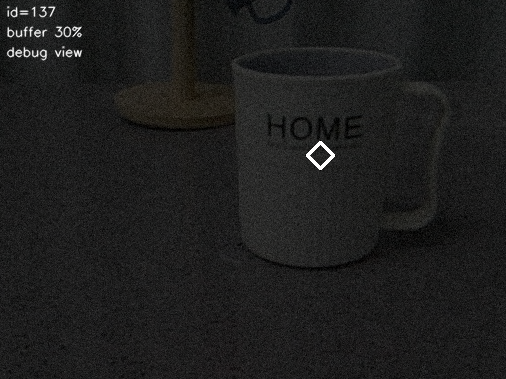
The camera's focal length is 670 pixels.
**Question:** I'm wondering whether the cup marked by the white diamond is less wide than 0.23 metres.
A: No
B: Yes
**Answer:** B

